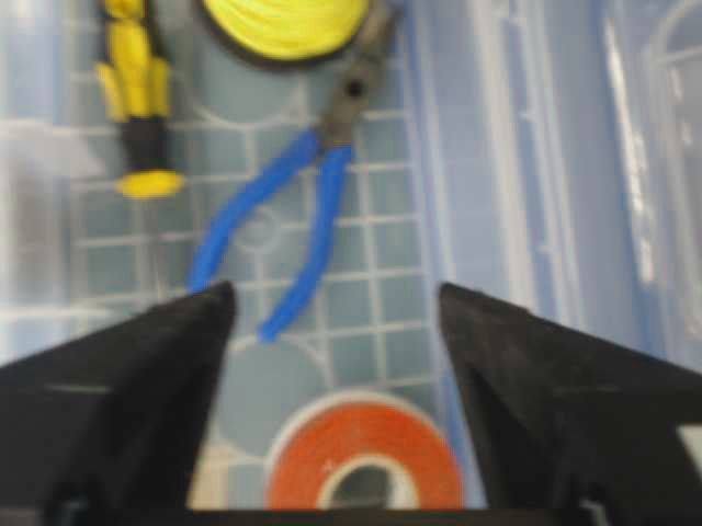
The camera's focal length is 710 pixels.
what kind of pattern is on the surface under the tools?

a grid of pale lines

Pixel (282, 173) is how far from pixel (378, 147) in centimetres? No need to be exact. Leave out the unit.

5

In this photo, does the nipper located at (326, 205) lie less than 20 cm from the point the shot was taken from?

No.

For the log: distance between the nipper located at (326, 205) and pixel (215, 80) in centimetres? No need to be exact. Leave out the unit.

8

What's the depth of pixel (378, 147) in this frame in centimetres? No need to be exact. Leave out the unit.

33

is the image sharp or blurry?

pretty blurry

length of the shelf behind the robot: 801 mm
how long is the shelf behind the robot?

801 mm

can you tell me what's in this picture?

a blurry view down into a clear plastic bin holding blue-handled pliers, a yellow and black screwdriver, a spool of yellow line and an orange-red roll, with dark gripper fingers in the foreground.

